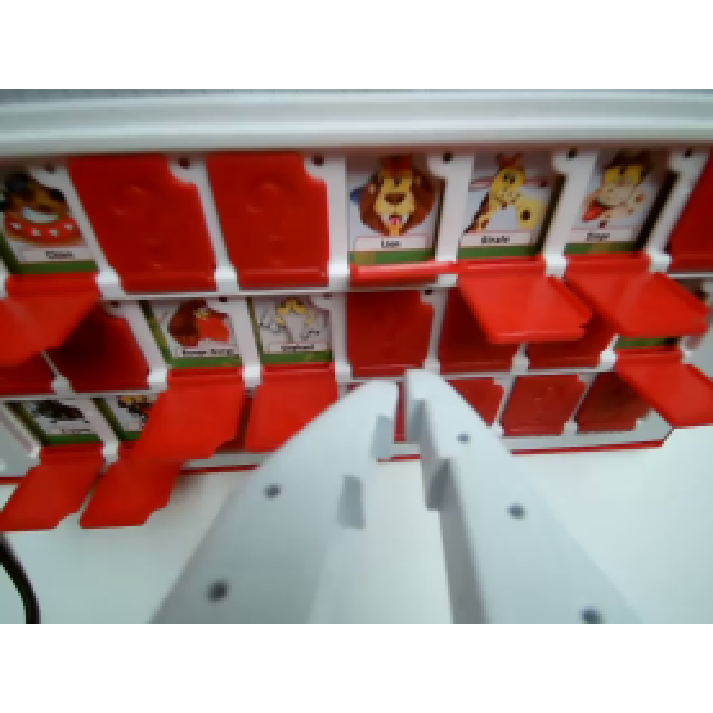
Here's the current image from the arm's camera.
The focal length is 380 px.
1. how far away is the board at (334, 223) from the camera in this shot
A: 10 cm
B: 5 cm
A
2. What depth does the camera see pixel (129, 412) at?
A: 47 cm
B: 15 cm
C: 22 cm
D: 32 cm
B
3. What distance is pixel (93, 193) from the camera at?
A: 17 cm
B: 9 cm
B
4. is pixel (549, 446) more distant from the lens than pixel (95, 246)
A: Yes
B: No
A
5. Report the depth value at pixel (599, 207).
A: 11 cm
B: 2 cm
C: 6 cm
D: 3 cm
A
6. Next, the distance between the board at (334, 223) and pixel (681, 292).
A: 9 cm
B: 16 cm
A
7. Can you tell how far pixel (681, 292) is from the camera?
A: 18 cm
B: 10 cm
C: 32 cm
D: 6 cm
B
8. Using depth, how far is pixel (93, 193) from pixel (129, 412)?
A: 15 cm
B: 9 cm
B
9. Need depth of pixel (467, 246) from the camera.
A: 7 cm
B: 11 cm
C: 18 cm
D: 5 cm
B
